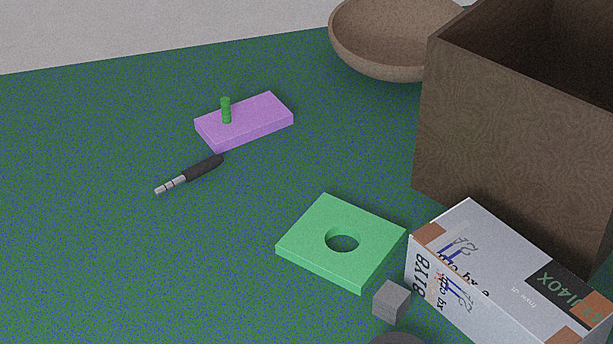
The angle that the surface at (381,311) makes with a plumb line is 0°.
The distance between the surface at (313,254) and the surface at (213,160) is 5.5 inches.
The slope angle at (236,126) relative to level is 0°.
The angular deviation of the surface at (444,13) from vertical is 26°.
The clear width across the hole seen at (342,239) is 1.1 inches.
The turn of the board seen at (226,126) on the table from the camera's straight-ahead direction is 58°.
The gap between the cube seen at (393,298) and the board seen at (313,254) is 0.6 inches.
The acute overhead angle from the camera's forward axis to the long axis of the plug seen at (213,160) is 50°.
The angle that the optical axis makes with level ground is 43°.
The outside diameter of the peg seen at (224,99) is 0.3 inches.
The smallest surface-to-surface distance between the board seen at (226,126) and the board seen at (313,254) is 3.9 inches.
